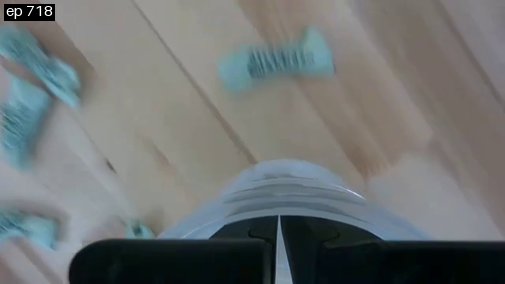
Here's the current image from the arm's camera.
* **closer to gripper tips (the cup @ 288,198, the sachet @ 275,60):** The cup
